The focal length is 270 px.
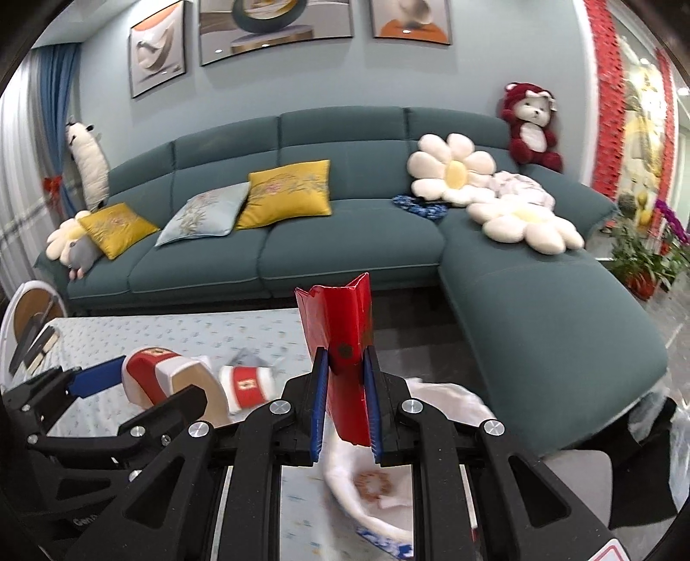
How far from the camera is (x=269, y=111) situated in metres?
1.294

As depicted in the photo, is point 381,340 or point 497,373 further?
point 381,340

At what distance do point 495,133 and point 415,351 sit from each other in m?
1.375

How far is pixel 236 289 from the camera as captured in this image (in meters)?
0.991

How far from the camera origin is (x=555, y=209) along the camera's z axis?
1.013 metres

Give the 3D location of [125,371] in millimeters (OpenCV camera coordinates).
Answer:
(-150, 55, 129)

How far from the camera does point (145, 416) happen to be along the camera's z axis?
8.0cm

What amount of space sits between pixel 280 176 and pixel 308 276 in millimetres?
564

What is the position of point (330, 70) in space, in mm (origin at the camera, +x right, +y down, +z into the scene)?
(-97, -1284, 1178)

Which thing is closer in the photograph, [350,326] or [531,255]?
[350,326]

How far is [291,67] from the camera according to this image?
3.767 feet

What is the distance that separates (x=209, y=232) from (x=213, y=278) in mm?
233

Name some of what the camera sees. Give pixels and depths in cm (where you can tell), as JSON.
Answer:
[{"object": "flattened red carton", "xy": [341, 328], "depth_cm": 11.3}, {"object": "teal corner sofa", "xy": [345, 242], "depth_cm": 95.7}, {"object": "white bag", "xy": [449, 397], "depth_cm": 38.1}, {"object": "round-backed chair", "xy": [30, 311]}, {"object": "red plush bear", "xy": [533, 130], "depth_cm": 114.9}]

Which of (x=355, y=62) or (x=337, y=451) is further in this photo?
(x=355, y=62)

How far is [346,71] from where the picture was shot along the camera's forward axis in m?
1.184

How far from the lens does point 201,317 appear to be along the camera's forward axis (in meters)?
0.600

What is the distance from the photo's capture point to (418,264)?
0.959m

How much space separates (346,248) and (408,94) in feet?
3.749
